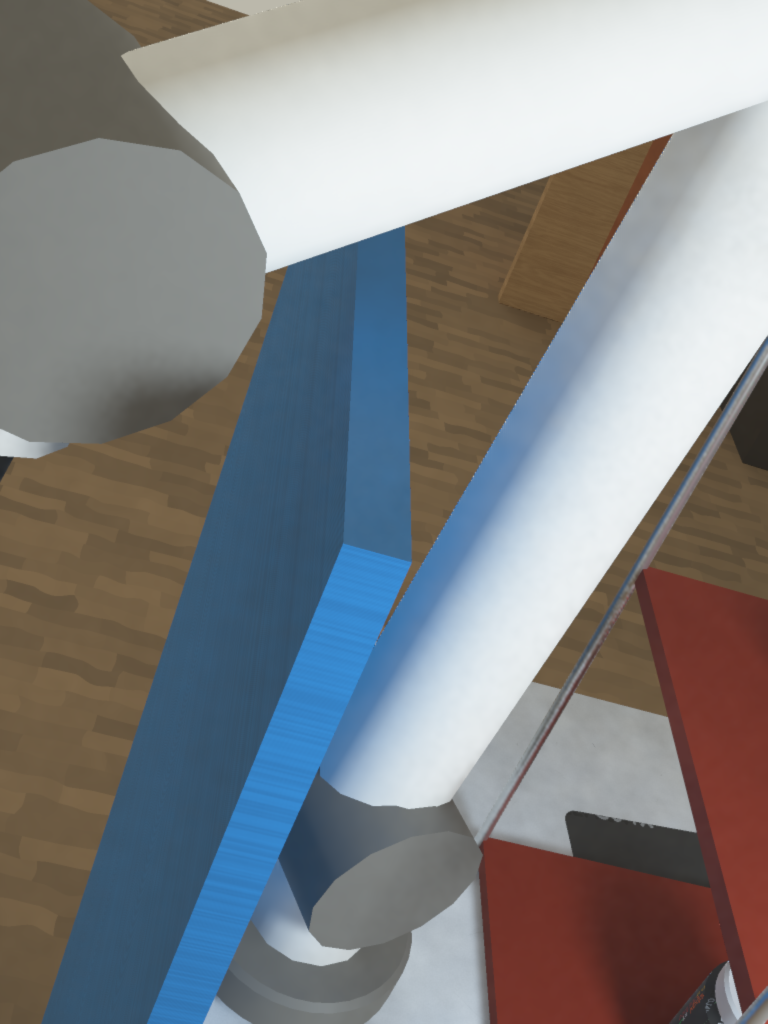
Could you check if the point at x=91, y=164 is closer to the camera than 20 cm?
no
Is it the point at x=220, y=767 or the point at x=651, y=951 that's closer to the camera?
the point at x=220, y=767
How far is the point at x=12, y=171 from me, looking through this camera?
33.6 cm
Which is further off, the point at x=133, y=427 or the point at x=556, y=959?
the point at x=556, y=959
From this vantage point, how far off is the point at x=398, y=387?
43.4 cm
